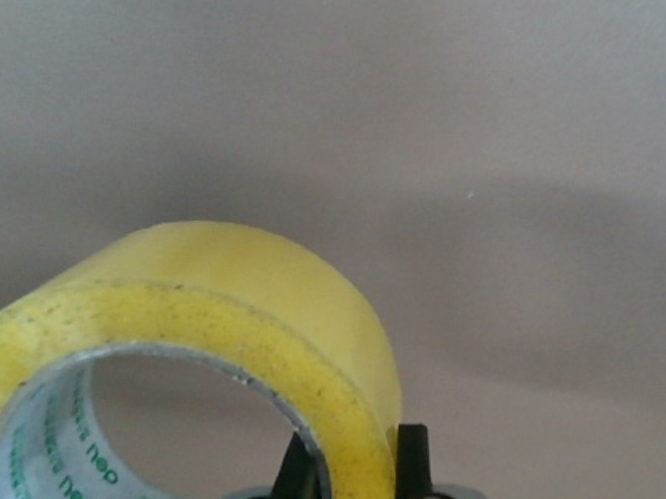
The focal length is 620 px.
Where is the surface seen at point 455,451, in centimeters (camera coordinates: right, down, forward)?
(7.4, 12.3, 37.2)

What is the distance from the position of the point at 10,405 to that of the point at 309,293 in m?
0.066

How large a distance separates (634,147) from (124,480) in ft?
0.840

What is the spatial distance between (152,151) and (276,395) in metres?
0.244

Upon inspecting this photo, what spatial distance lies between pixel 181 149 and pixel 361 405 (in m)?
0.242

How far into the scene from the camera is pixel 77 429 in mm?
178

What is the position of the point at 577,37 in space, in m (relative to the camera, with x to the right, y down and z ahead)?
(0.113, -0.099, 0.274)

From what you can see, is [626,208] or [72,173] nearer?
[626,208]

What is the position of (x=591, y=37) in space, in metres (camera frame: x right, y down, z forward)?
(0.120, -0.099, 0.273)

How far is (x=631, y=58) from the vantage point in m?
0.272

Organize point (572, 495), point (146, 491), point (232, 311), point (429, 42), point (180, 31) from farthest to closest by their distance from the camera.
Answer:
point (572, 495)
point (180, 31)
point (429, 42)
point (146, 491)
point (232, 311)

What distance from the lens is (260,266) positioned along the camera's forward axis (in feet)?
0.456

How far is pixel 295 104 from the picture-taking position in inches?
12.46

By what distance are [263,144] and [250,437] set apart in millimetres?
188

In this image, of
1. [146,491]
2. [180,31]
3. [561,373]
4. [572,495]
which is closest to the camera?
[146,491]

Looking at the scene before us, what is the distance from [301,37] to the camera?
304mm

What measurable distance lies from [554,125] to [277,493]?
22.9cm

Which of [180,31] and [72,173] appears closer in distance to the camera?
[180,31]

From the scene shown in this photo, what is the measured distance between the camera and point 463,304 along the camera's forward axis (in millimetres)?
336

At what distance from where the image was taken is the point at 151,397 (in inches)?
15.92

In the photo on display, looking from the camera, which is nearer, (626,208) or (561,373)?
(626,208)

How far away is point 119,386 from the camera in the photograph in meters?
0.406

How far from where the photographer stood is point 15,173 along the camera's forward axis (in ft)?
1.198
